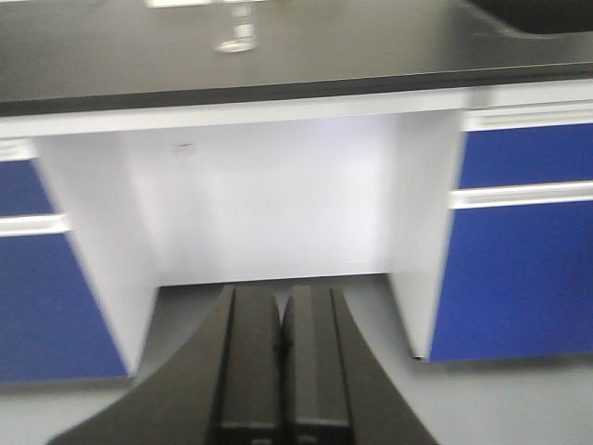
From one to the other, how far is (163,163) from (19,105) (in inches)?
17.90

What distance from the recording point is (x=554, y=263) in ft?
2.749

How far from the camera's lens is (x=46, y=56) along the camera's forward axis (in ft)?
2.633

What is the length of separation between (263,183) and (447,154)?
1.646 ft

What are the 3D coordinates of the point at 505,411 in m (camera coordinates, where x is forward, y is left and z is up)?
(1.038, -0.494, -0.473)

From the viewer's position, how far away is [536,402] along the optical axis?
105.3 centimetres

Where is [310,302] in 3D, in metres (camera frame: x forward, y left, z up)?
(0.105, -0.006, -0.023)

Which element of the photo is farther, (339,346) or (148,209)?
(148,209)

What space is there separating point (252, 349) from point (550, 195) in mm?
798

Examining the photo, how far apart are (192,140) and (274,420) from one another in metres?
1.034

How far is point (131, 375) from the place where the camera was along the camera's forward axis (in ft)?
3.378

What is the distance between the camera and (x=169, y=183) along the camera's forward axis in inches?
44.47

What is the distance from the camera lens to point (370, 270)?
128.3 cm

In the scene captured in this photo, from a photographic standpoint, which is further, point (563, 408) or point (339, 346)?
point (563, 408)

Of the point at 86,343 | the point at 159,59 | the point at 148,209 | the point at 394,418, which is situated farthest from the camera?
the point at 148,209

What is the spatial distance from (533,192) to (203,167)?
70.1 cm

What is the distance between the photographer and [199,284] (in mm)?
1320

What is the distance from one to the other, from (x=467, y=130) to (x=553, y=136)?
0.438 feet

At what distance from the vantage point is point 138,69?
28.42 inches

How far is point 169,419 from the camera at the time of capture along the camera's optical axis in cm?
6.7

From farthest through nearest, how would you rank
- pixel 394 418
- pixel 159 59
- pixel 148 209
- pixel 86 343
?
1. pixel 148 209
2. pixel 86 343
3. pixel 159 59
4. pixel 394 418

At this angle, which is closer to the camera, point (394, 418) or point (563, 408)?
point (394, 418)

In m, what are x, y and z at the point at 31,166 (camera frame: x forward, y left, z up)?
(0.718, 0.394, 0.054)
